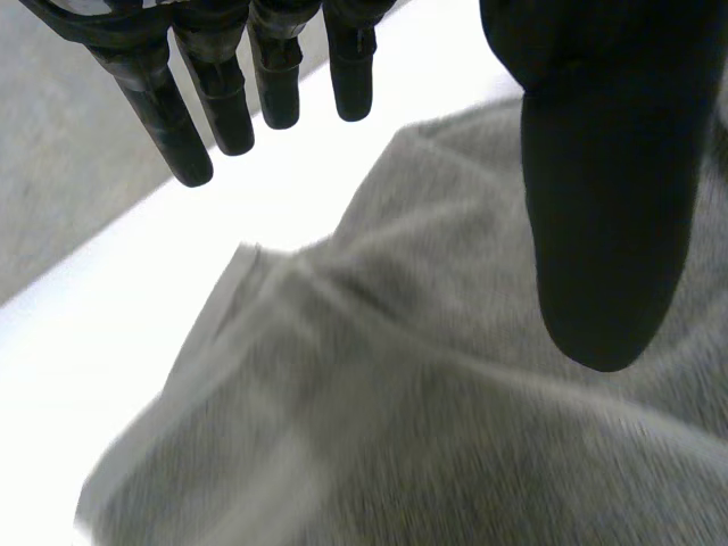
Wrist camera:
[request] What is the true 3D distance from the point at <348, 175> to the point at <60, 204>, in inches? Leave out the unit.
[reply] 18.4
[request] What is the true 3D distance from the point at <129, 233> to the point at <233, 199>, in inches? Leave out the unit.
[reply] 7.5
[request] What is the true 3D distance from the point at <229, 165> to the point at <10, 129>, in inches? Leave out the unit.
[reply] 11.0
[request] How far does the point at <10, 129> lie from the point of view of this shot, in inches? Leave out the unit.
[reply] 22.8
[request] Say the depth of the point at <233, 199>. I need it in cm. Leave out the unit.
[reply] 52.8
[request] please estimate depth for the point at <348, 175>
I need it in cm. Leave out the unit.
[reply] 43.7
